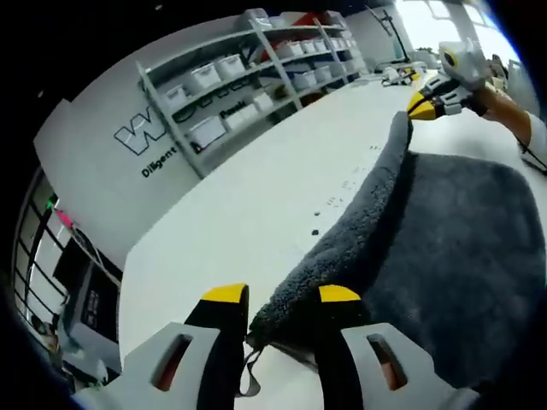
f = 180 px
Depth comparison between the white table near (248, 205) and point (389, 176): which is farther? white table near (248, 205)
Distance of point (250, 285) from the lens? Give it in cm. 21.8
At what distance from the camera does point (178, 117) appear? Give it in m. 1.881
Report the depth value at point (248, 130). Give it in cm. 249.3
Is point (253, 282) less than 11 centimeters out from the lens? No
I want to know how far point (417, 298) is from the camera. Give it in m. 0.104
